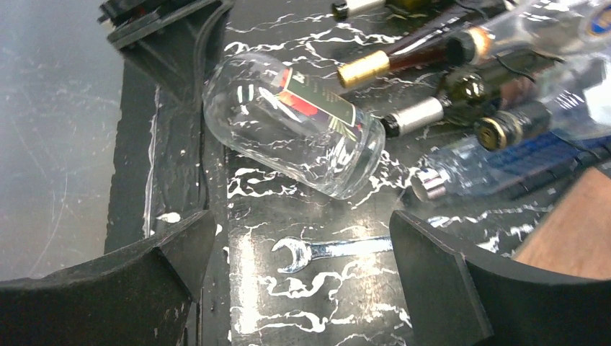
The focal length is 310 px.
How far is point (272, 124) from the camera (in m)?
0.264
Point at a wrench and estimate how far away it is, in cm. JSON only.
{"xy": [308, 251], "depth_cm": 37.9}
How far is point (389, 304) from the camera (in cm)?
36.0
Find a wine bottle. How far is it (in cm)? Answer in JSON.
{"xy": [418, 50], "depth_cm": 40.0}
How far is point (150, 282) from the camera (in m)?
0.088
